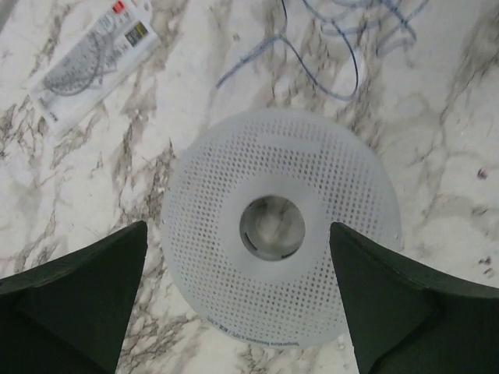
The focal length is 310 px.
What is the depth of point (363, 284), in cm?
10.5
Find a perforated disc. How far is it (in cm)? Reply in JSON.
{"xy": [295, 156], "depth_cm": 24.8}
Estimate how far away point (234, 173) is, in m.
0.258
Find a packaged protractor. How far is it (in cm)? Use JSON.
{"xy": [122, 39], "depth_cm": 35.2}
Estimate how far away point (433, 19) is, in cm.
28.7
